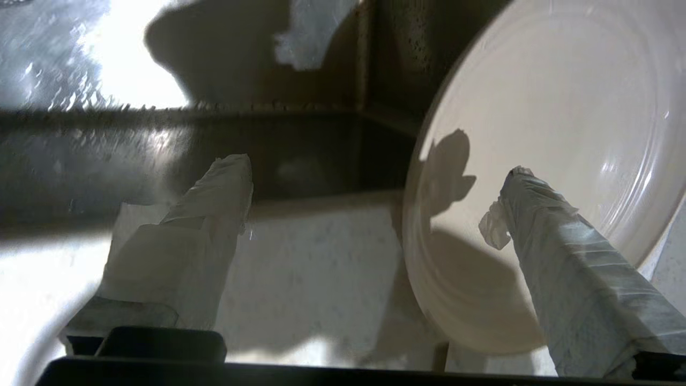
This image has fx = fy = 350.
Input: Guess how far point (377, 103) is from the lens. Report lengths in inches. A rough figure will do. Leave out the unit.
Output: 13
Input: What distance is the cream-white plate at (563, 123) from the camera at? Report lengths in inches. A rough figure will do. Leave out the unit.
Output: 7
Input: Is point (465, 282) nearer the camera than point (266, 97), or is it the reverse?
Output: point (465, 282)
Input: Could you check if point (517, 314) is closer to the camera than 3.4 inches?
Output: No.
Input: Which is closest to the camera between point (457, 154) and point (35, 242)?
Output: point (35, 242)
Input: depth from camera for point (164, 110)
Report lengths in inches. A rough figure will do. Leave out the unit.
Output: 12
